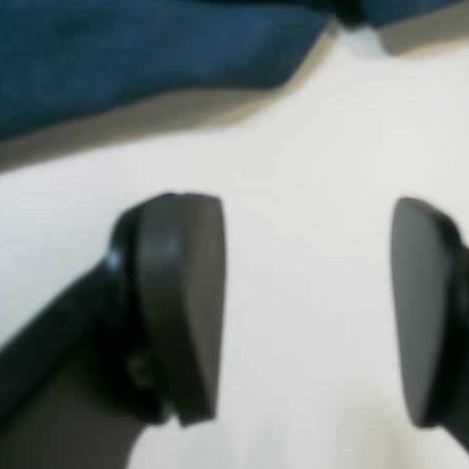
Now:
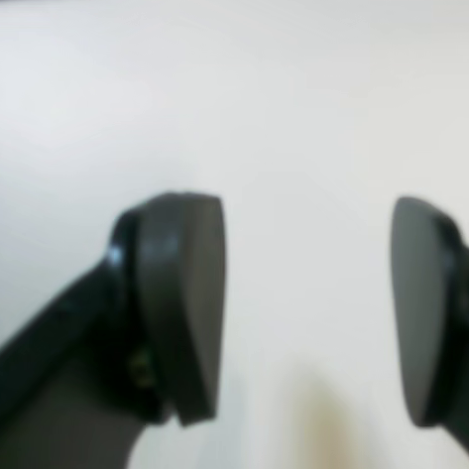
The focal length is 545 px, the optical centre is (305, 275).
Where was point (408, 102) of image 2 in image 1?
[187, 165]
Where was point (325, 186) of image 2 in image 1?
hidden
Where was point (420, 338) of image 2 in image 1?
on the gripper
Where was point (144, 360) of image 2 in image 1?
on the gripper
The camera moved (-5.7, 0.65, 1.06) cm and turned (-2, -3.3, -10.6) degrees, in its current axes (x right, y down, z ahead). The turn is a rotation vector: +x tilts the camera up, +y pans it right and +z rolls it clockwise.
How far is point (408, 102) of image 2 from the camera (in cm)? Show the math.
Match in image 1: (187, 165)
Lens distortion: small
With the camera's turn undone = (187, 165) rotated by (2, 3.3, 10.6) degrees = (242, 129)
Shift in x = 242 − 408 = -166 px
Pixels from centre = 242 − 305 = -63 px
Depth = (focal length × move right − pixels from centre × move ahead) / shift = (545 × (-5.7) − (-63) × 1.06) / (-166) = (-3106.5 − (-66.78)) / (-166) = -3039.72 / (-166) = 18.3 cm
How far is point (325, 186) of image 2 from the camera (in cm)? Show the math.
Match in image 1: hidden, so can't triangulate
Depth ≈ 17.5 cm
